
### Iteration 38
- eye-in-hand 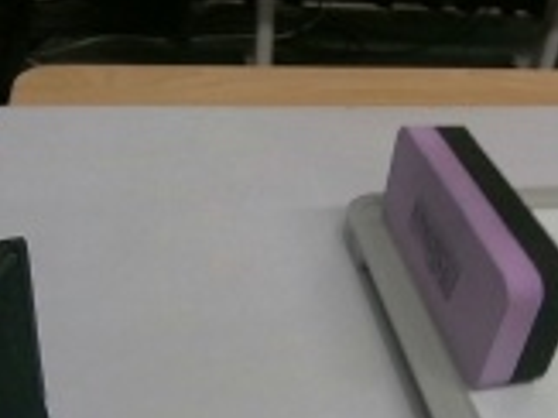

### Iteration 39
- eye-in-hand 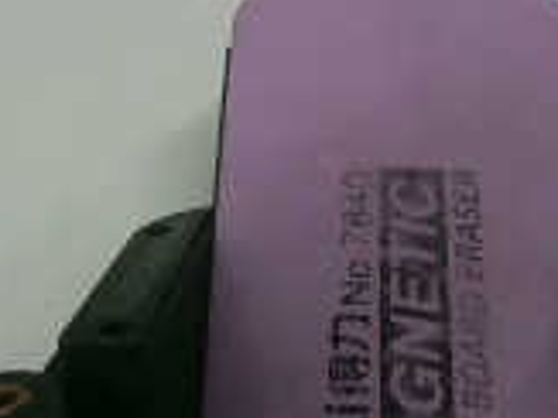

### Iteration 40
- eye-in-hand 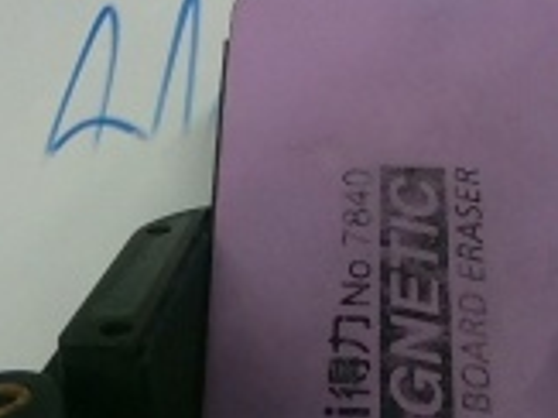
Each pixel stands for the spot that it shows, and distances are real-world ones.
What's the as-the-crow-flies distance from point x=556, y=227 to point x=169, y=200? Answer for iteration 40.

~3.0 in

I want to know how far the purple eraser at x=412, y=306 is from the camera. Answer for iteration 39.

It's roughly 3.2 in from the lens.

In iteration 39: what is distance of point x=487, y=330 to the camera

It's roughly 3.2 in from the lens.

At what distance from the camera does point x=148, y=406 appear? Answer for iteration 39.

Roughly 2.7 in.

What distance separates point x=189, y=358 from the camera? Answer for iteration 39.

It's about 3.1 in away.

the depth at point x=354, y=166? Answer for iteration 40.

3.5 in.

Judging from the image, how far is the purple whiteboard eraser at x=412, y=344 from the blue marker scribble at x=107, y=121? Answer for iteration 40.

Best guess: 3.5 in.

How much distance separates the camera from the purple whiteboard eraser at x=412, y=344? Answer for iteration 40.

3.2 in from the camera.

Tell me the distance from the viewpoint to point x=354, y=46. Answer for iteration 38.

Roughly 80.6 in.

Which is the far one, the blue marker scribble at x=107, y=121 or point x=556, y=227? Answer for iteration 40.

The blue marker scribble at x=107, y=121, by depth.

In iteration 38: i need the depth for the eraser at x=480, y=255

9.8 in from the camera.

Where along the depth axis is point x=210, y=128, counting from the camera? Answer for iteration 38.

It's about 16.5 in away.

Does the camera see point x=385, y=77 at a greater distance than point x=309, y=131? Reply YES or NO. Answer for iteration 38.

YES

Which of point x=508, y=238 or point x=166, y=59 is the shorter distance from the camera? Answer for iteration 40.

Point x=508, y=238 is nearer.

